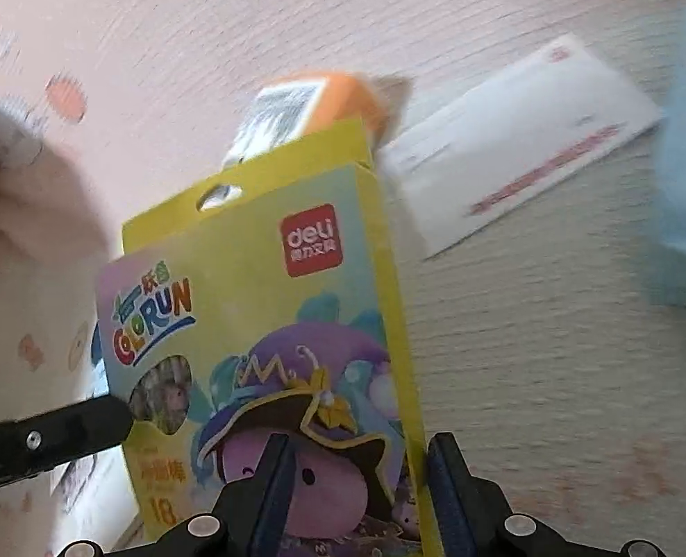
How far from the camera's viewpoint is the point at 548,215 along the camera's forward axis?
6.41 inches

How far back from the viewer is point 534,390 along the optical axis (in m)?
0.14

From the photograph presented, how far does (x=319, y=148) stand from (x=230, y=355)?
0.07 m

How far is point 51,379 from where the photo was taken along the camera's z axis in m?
0.50

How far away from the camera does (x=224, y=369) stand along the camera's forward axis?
0.13 m

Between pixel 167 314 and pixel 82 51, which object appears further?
pixel 82 51

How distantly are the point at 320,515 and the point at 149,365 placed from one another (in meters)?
0.08

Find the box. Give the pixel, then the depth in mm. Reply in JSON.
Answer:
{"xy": [279, 336], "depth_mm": 126}

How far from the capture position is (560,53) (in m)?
0.20

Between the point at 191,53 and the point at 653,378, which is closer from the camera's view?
the point at 653,378

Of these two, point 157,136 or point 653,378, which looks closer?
point 653,378

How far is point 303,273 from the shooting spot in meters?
0.12

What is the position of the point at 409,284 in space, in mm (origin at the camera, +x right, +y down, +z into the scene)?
(30, 3, 191)

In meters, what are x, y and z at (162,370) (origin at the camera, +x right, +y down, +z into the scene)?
(-0.066, 0.032, 0.144)

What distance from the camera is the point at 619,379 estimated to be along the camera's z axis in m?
0.12

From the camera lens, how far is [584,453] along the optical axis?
113 mm

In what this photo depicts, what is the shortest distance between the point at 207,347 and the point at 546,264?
129 mm

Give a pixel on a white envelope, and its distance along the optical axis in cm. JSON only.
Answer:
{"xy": [522, 142], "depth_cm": 18.7}

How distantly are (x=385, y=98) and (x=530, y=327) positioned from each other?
18.8 cm
